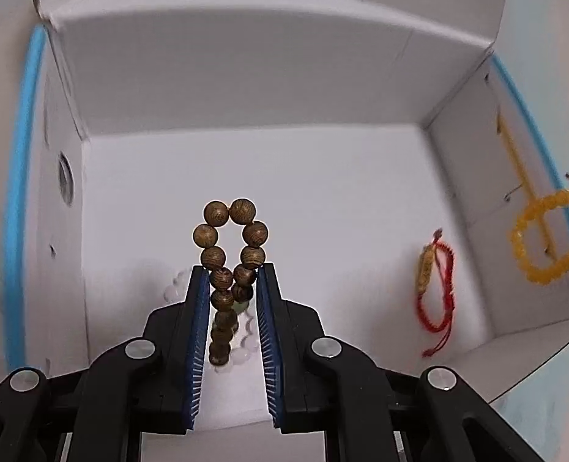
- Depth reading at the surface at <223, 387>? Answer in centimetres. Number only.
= 23
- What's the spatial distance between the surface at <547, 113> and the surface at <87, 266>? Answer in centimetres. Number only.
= 35
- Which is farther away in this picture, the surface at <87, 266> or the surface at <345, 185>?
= surface at <345, 185>
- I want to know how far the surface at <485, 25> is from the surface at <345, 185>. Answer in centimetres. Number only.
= 19
